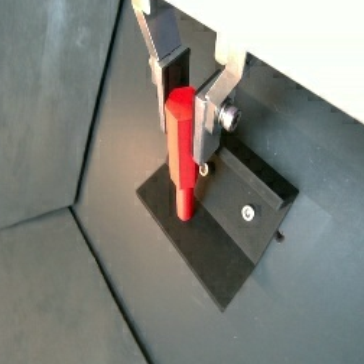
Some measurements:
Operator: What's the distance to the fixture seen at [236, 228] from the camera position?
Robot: In this image, the depth of the fixture seen at [236, 228] is roughly 20.0cm.
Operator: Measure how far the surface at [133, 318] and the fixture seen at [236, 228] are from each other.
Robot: Between the surface at [133, 318] and the fixture seen at [236, 228], the distance is 18.9cm.
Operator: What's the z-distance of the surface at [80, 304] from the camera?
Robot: The distance from the camera to the surface at [80, 304] is 31.9cm.
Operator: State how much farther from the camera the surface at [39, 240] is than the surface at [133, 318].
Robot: Measured from the camera, the surface at [39, 240] sits behind the surface at [133, 318] by 6.7cm.
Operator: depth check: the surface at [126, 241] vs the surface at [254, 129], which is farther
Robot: Of the surface at [126, 241] and the surface at [254, 129], the more distant from the viewpoint is the surface at [126, 241].
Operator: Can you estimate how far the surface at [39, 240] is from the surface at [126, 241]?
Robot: The surface at [126, 241] and the surface at [39, 240] sit about 17.7cm from each other.
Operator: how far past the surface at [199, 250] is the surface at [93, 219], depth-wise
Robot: In this image, the surface at [93, 219] is behind the surface at [199, 250] by roughly 15.7cm.
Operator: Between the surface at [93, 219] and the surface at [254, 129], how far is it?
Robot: The surface at [254, 129] and the surface at [93, 219] are 27.2cm apart.
